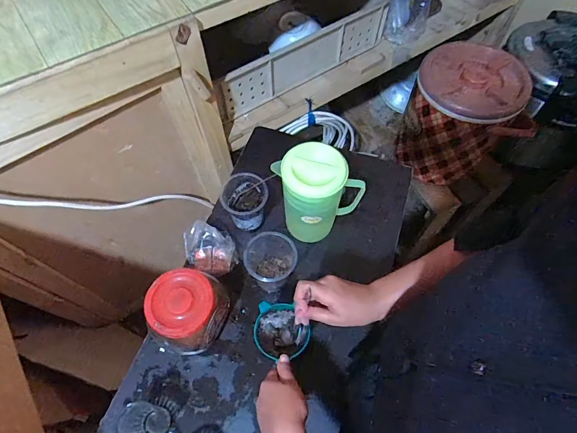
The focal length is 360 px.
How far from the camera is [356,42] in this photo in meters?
0.994

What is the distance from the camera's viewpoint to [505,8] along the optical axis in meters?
1.225

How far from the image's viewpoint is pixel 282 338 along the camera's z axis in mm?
574

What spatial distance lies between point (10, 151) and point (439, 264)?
28.37 inches

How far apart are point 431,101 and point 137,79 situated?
67.9cm

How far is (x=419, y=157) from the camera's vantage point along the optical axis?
104.7 cm

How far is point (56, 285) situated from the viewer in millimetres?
919

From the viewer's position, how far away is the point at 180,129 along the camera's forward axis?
2.697ft

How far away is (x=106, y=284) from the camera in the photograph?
3.483 ft

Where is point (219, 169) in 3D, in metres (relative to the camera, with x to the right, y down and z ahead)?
(-0.185, -0.126, 0.954)

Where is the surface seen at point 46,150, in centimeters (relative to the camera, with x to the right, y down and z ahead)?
(-45.4, -12.5, 66.7)

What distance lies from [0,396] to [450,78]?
115.3 cm

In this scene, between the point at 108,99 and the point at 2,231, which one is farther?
the point at 2,231

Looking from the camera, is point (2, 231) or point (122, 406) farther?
point (2, 231)

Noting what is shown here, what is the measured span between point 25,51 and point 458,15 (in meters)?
1.185

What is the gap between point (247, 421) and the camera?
59.2cm

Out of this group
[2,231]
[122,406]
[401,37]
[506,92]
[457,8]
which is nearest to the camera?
[122,406]

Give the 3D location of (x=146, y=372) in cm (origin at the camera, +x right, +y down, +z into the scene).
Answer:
(-24.9, 27.3, 62.5)

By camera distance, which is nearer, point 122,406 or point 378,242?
point 122,406

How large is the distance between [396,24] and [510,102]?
1.296 ft

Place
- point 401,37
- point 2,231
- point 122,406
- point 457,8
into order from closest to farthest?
point 122,406 < point 2,231 < point 401,37 < point 457,8

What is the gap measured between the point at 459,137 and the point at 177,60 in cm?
71.7

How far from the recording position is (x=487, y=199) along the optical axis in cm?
109.7
